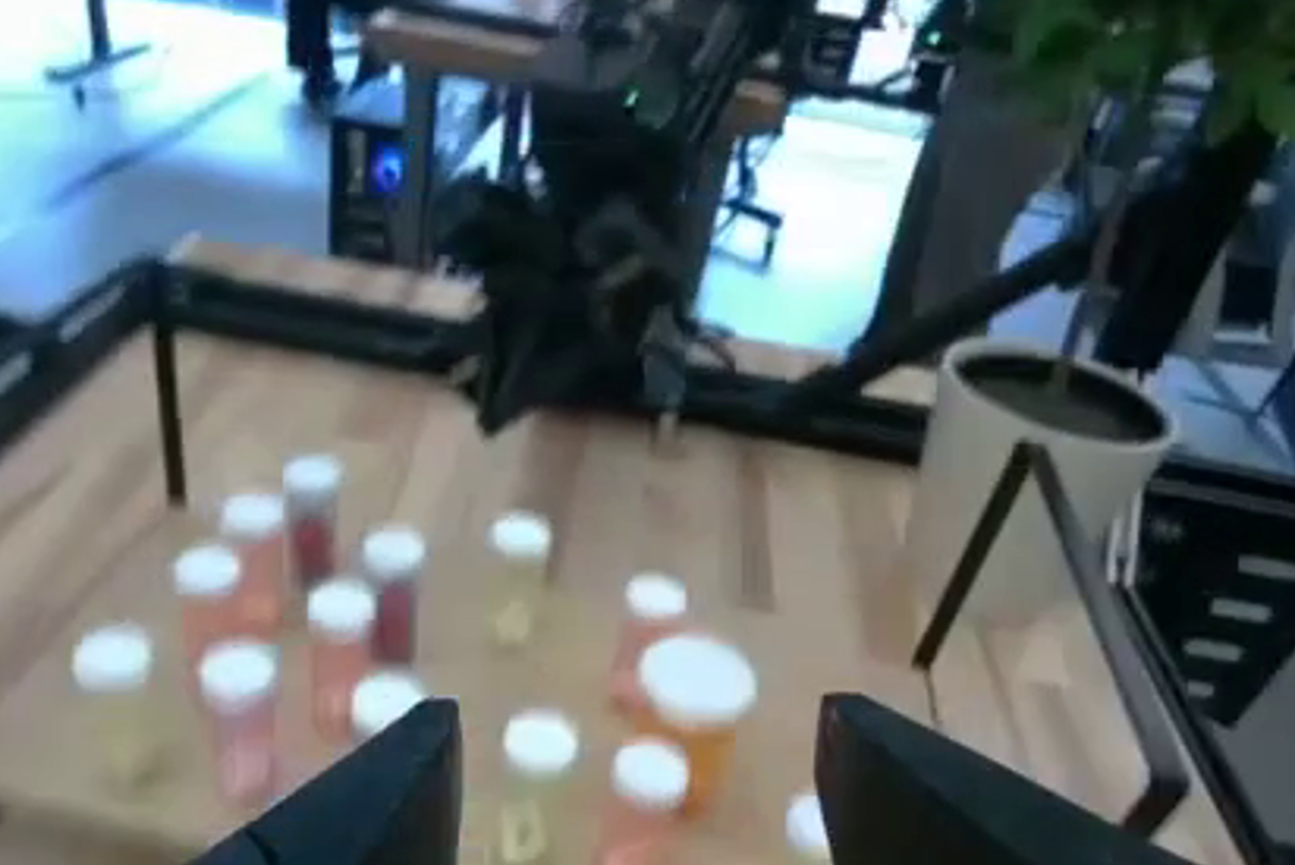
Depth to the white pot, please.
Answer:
It's 561 mm away.
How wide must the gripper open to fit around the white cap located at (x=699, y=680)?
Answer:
Roughly 44 mm.
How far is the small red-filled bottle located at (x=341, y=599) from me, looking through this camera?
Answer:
Depth: 397 mm.
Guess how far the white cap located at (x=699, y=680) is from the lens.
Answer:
The camera is 381 mm from the white cap located at (x=699, y=680).
